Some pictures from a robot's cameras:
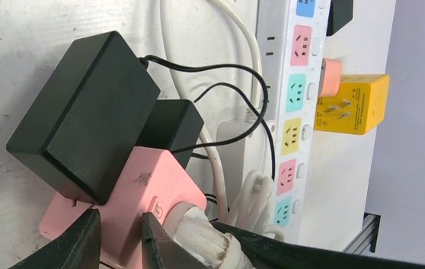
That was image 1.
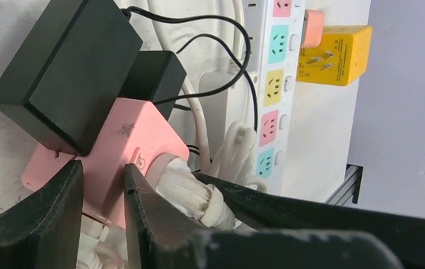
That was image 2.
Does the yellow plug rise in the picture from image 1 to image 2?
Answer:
yes
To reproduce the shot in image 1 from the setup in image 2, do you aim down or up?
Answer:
up
